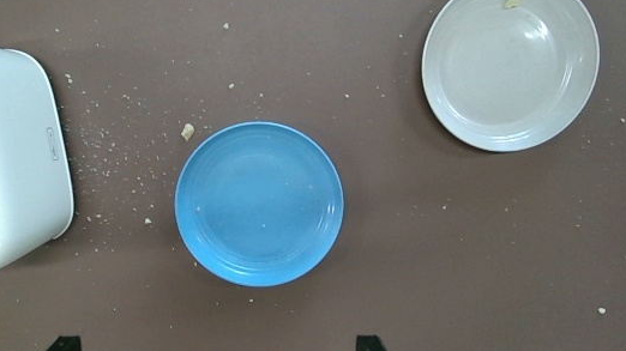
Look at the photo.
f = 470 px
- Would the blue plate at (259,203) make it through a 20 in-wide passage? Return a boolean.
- true
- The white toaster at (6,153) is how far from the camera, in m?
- approx. 0.430 m
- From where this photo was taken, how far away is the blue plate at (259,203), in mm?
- approx. 567 mm
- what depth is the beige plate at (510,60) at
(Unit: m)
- approx. 0.533 m
